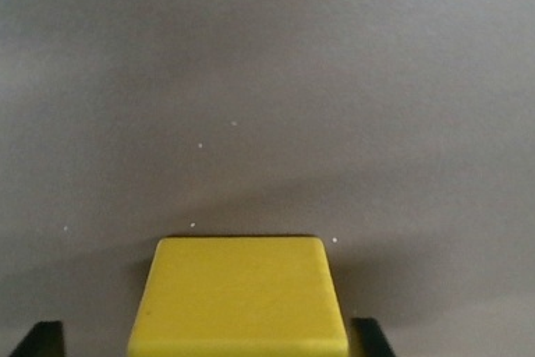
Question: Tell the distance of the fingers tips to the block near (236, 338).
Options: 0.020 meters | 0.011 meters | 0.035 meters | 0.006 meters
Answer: 0.035 meters

